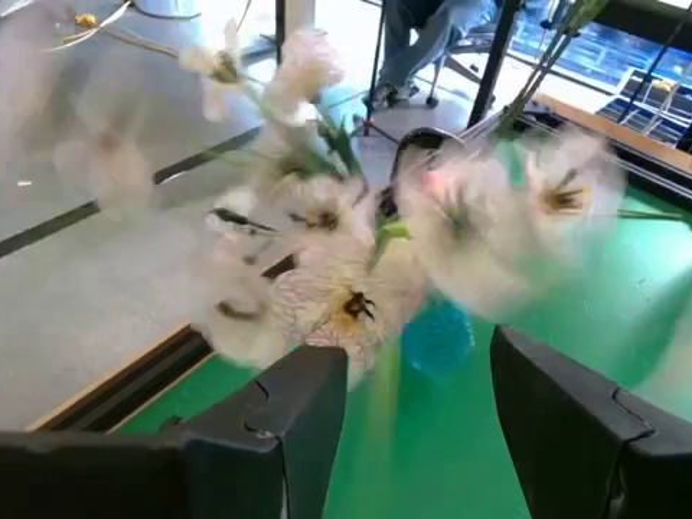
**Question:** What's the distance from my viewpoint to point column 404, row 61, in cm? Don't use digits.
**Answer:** Two hundred thirty-three centimetres

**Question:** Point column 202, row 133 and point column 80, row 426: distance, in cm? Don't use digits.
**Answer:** One hundred ninety-eight centimetres

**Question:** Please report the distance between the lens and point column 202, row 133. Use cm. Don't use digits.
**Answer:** Two hundred eleven centimetres

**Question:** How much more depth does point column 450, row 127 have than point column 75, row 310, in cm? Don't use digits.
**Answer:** Ninety-seven centimetres

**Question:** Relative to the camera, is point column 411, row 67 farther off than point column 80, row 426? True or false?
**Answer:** True

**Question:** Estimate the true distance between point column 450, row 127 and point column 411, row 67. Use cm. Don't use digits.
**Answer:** Thirty-six centimetres

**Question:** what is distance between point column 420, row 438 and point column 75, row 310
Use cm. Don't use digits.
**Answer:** One hundred thirty-six centimetres

